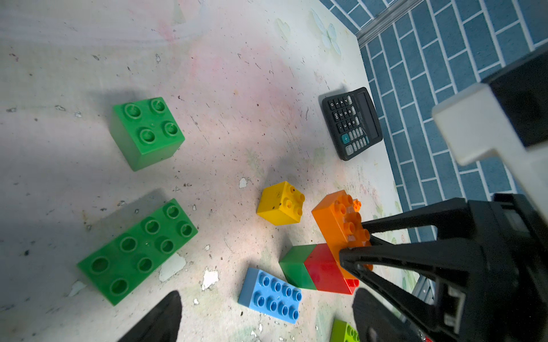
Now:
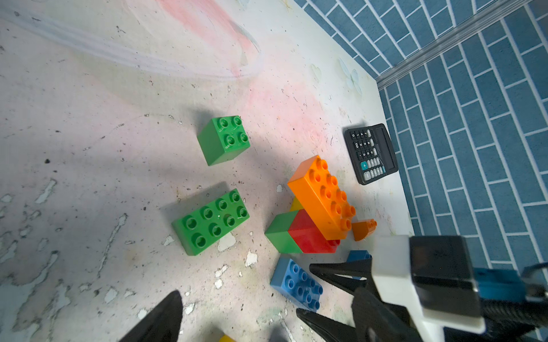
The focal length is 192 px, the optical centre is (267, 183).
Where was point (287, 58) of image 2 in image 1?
[244, 12]
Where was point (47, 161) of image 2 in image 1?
out of view
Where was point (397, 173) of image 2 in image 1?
[382, 141]
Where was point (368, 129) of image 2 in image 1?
[349, 95]
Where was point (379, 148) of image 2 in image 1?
[361, 116]
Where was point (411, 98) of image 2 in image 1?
[395, 54]
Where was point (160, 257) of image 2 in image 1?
[65, 313]
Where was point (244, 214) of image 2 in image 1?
[188, 231]
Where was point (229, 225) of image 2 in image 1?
[164, 251]
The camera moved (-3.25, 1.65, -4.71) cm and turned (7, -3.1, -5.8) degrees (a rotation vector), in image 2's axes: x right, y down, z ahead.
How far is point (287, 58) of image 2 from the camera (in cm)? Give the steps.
Match in image 1: (244, 12)
Lens distortion: small, but non-square pixels can throw off triangulation
Depth: about 34.7 cm
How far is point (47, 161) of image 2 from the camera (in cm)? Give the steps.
Match in image 1: out of view, so can't triangulate
Depth: about 12.9 cm
